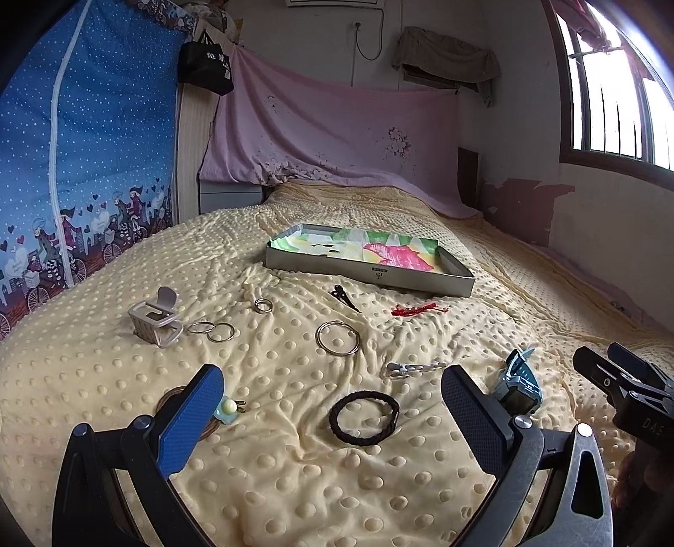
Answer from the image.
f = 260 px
In three-dimensional space, how far apart are the spot at <169, 339> and the black clip seen at <341, 293>? -> 8.5 inches.
Is it the case that the black clip seen at <341, 293> is closer to the camera than the spot at <405, 469>? -> No.
Looking at this photo, is the silver clip seen at <413, 369> farther from the camera than the spot at <262, 95>? -> No.
depth check: the yellow dotted bedspread seen at <295, 484> beyond the shallow grey tray seen at <371, 276>? -> No.
Which is further into the scene, the pink sheet seen at <337, 139> or the green charm seen at <228, 408>? -> The pink sheet.
So how far away from us is the spot at <176, 335> in this picture? -> 9.0 inches.
which of the spot at <453, 139> and the spot at <169, 339> does the camera see from farther away -> The spot at <453, 139>.
